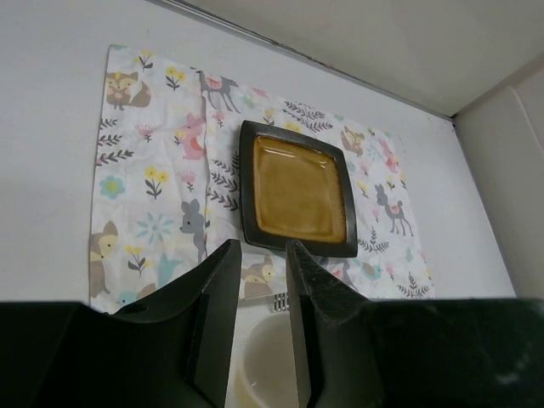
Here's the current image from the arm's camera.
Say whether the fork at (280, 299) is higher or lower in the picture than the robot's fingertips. Lower.
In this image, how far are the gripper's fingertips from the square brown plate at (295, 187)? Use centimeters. Approximately 36.5 centimeters.
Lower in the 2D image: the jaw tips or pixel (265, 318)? Pixel (265, 318).
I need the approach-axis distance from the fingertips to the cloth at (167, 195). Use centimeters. Approximately 18.5 centimeters.
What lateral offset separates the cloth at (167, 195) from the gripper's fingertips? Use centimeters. Left: 12.3 centimeters.
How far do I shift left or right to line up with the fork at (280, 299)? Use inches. Right: 0.6 inches.
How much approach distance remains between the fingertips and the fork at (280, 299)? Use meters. Approximately 0.096 meters.
